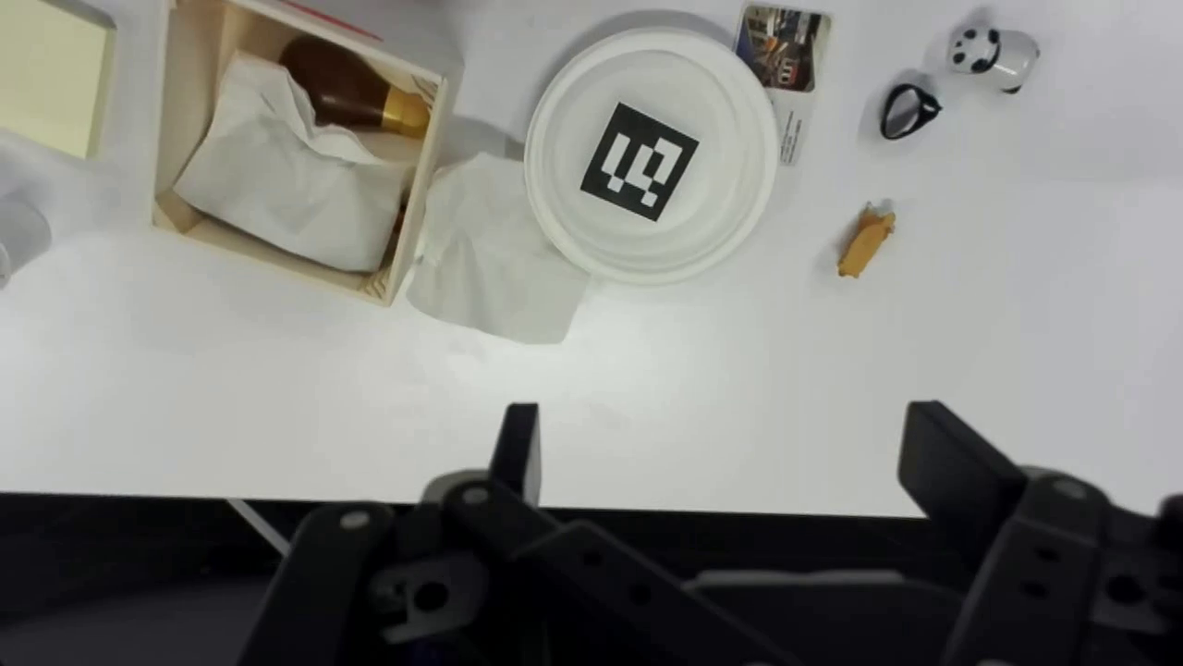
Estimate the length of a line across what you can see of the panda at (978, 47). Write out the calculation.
Physical size ≈ 5.2 cm
Opposite edges: (949, 36), (1031, 69)
Size in pixels = sqrt((1031 - 949)^2 + (69 - 36)^2) = 88 px
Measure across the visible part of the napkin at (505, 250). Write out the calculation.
Physical size ≈ 10.3 cm
Opposite edges: (485, 332), (523, 179)
Size in pixels = sqrt((523 - 485)^2 + (332 - 179)^2) = 158 px
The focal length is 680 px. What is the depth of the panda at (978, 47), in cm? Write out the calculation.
Distance from the camera = focal length * physical size / size in pixels = 680 * 5.2 / 88 = 40.2 cm
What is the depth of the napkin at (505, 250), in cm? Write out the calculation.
Distance from the camera = focal length * physical size / size in pixels = 680 * 10.3 / 158 = 44.3 cm
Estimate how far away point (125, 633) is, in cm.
92.9
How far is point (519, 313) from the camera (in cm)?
45.1
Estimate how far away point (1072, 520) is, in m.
0.106
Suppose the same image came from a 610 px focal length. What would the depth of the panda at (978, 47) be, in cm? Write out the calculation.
Distance from the camera = focal length * physical size / size in pixels = 610 * 5.2 / 88 = 36.0 cm
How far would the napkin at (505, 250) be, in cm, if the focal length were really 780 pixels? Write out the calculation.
Distance from the camera = focal length * physical size / size in pixels = 780 * 10.3 / 158 = 50.8 cm
